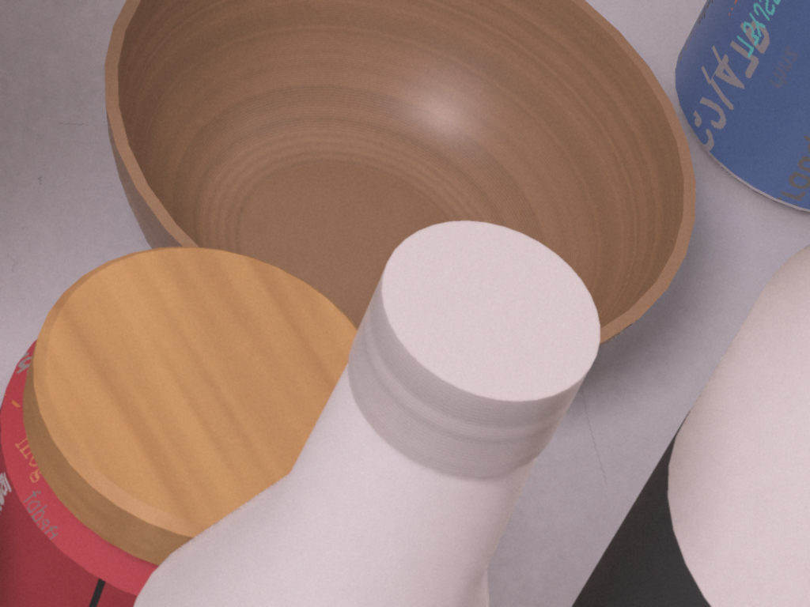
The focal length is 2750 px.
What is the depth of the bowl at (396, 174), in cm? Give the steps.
Actual size ≈ 13.9 cm
Edges: (119, 174), (694, 174)
Size in pixels = 694 - 119 = 575 px
Distance from the camera = focal length × actual size / size in pixels = 2750 × 13.9 / 575 = 66.5 cm
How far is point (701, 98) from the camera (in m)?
0.72
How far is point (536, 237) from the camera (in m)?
0.68
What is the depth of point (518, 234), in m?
0.37
